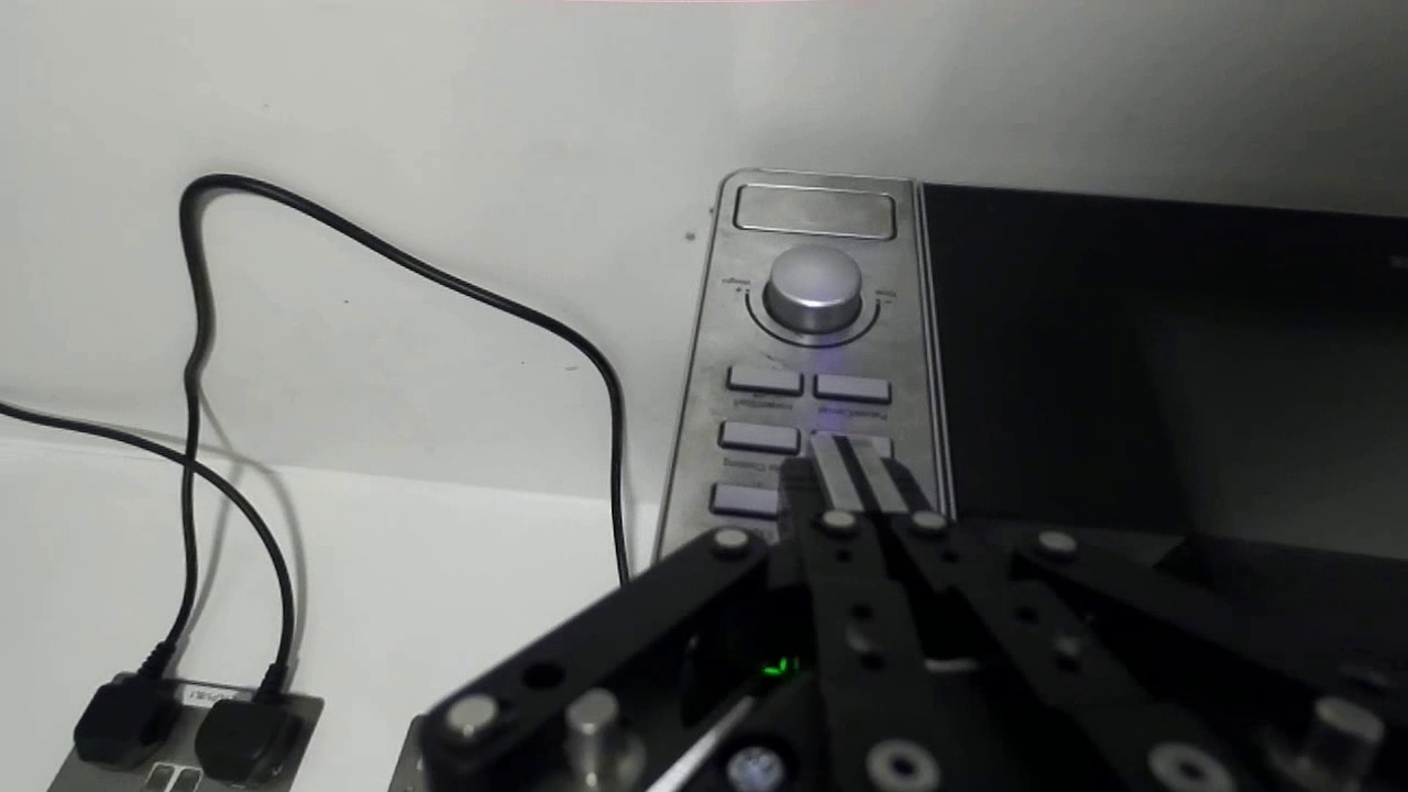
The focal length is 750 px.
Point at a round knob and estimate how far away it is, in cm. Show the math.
Position in the image: (814, 282)
Edge pixels: (765, 289), (859, 289)
Apparent span = 859 - 765 = 94 px
Physical span ≈ 3.1 cm
Distance from the camera = focal length · physical span / apparent span = 750 · 3.1 / 94 = 24.7 cm
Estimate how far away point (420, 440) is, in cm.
52.4
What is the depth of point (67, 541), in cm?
54.5
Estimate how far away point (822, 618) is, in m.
0.09
